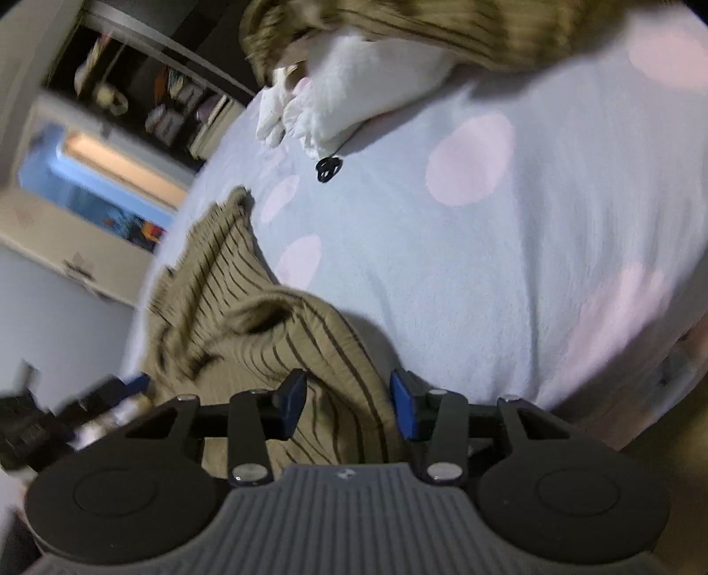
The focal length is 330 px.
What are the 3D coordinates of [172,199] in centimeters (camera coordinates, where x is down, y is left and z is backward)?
(-129.0, 231.6, -376.5)

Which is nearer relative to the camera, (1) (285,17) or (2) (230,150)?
(1) (285,17)

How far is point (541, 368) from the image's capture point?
3.98 inches

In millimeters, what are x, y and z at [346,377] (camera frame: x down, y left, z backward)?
(34, 1, -137)

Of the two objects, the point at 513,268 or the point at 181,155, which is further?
the point at 181,155

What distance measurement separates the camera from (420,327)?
14.1 centimetres

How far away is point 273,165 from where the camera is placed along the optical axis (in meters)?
0.421

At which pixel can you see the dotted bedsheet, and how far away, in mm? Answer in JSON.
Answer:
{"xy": [509, 266], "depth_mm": 119}

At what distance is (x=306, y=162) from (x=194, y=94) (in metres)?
2.621

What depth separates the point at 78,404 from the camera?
23.4 centimetres

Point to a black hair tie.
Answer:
(328, 169)

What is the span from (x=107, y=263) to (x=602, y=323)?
2.941 meters

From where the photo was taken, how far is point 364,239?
0.640 ft

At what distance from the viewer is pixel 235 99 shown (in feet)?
6.938

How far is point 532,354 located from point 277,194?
0.315 m

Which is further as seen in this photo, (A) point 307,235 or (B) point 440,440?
(A) point 307,235

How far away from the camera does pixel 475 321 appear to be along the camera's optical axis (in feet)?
0.401

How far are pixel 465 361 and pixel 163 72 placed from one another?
3.079m

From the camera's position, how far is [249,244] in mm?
327
